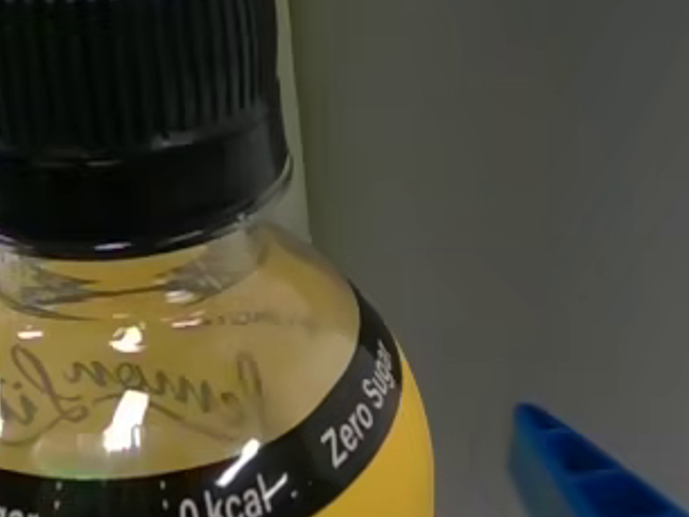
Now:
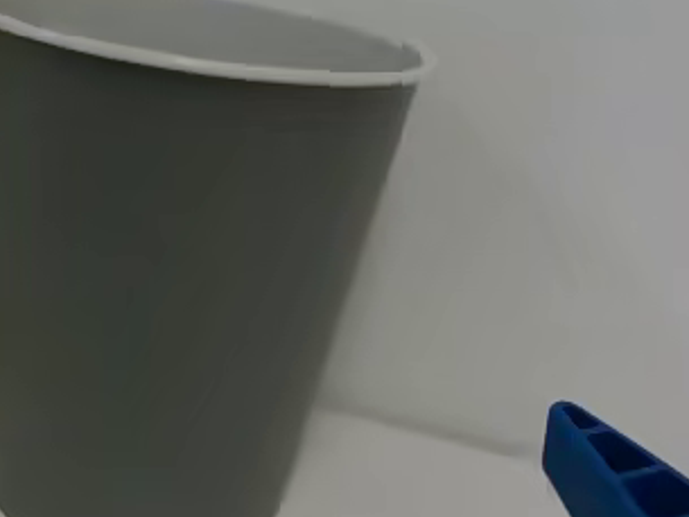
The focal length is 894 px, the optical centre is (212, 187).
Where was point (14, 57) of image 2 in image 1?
out of view
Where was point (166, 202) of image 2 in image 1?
out of view
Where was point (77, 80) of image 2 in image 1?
out of view
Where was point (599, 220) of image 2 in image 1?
out of view
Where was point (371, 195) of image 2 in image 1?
out of view
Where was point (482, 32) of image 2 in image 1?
out of view
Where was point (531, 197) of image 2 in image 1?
out of view
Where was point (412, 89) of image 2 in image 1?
out of view
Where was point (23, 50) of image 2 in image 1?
out of view
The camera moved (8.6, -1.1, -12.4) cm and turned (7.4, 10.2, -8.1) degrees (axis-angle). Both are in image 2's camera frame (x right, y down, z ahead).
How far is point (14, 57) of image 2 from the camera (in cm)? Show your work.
Match in image 1: out of view, so can't triangulate
Depth ≈ 31.5 cm
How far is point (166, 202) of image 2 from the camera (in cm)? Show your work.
Match in image 1: out of view, so can't triangulate
Depth ≈ 31.8 cm
